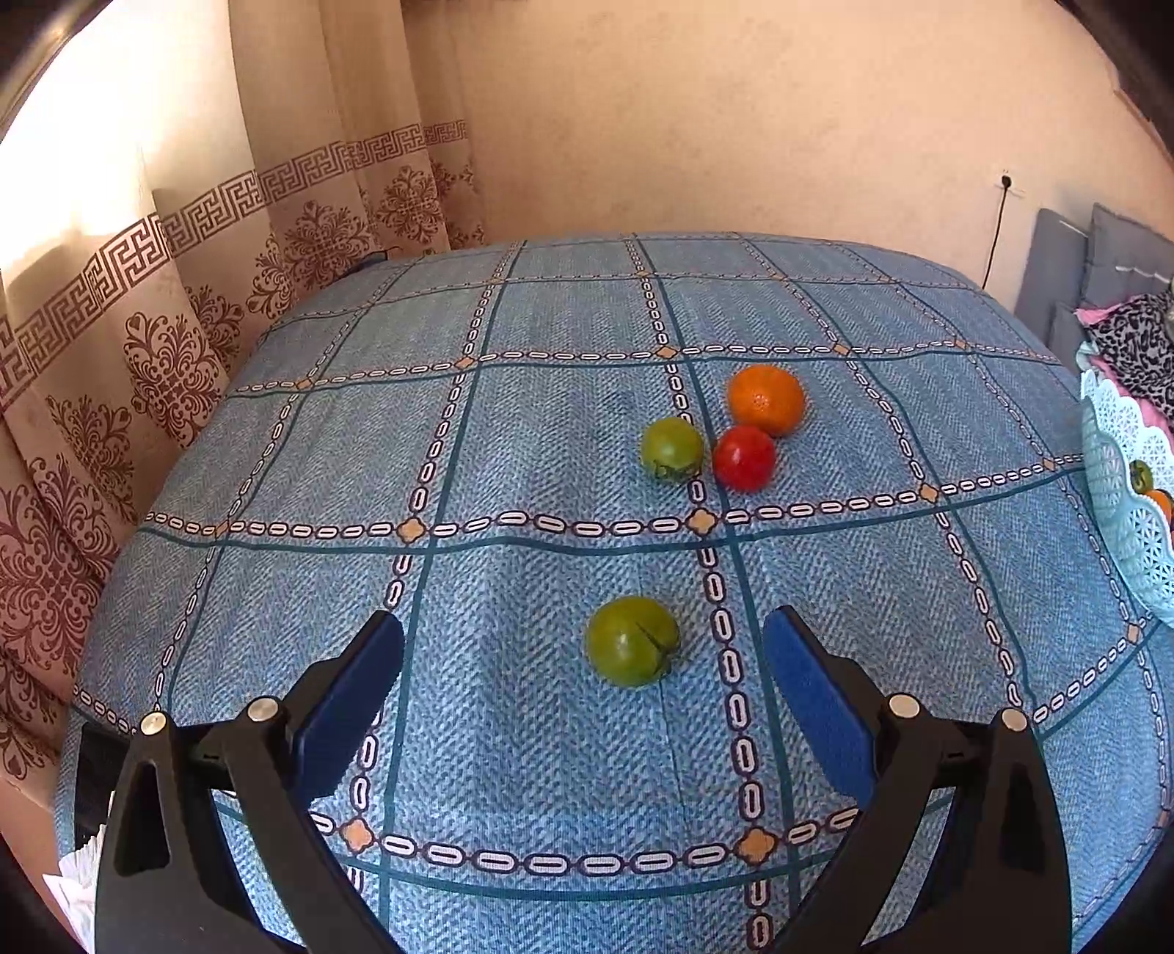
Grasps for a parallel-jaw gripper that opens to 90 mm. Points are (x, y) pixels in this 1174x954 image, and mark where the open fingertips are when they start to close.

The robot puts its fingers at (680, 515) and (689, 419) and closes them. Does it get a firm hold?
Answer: Yes

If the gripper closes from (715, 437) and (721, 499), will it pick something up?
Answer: Yes

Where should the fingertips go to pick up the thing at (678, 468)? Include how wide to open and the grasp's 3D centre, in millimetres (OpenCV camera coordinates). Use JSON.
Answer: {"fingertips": [[619, 447], [794, 476]], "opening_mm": 82, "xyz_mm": [56, -11, 198]}

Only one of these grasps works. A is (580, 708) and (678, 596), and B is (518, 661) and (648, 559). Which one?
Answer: A

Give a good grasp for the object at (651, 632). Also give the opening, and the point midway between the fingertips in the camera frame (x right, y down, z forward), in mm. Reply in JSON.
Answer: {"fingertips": [[553, 641], [707, 656]], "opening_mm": 52, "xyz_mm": [16, 55, 142]}

